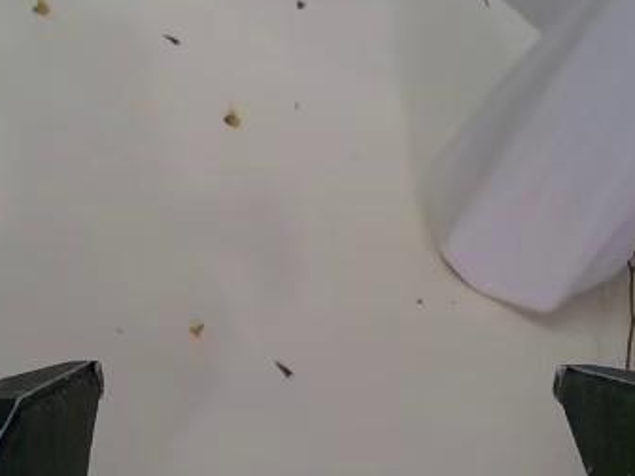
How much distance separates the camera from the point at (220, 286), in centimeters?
Approximately 27.3 cm
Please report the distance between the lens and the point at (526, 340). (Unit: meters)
Approximately 0.298 m
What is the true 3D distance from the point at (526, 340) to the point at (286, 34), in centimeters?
Approximately 18.3 cm
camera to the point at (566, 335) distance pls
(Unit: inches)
Approximately 12.0 in
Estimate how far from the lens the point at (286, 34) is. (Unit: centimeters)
Approximately 36.8 cm
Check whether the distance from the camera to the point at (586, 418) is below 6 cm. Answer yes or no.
No
